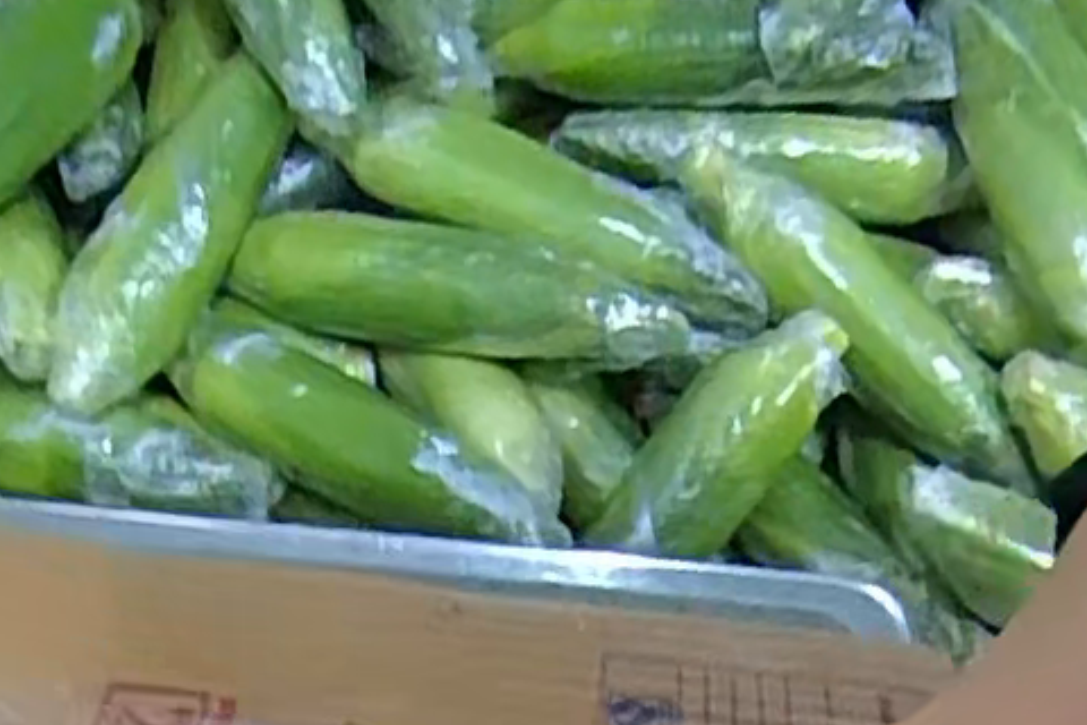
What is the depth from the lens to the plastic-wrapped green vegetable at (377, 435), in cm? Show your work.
Edges: (198, 330), (567, 545)
Physical span across the view ≈ 19.7 cm
Span in the image = sqrt((567 - 198)^2 + (545 - 330)^2) = 427 px
Focal length ≈ 1450 px
Depth = focal length * physical span / span in the image = 1450 * 19.7 / 427 = 66.9 cm
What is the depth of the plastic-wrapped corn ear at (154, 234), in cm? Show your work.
Edges: (266, 76), (65, 407)
Physical span across the view ≈ 18.0 cm
Span in the image = sqrt((266 - 65)^2 + (407 - 76)^2) = 387 px
Depth = focal length * physical span / span in the image = 1450 * 18.0 / 387 = 67.4 cm
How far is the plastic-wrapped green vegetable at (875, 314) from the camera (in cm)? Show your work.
Edges: (704, 142), (1029, 488)
Physical span across the view ≈ 23.4 cm
Span in the image = sqrt((1029 - 704)^2 + (488 - 142)^2) = 475 px
Depth = focal length * physical span / span in the image = 1450 * 23.4 / 475 = 71.4 cm
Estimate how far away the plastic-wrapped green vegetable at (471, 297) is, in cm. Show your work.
Edges: (231, 265), (718, 339)
Physical span across the view ≈ 23.8 cm
Span in the image = sqrt((718 - 231)^2 + (339 - 265)^2) = 493 px
Depth = focal length * physical span / span in the image = 1450 * 23.8 / 493 = 70.0 cm
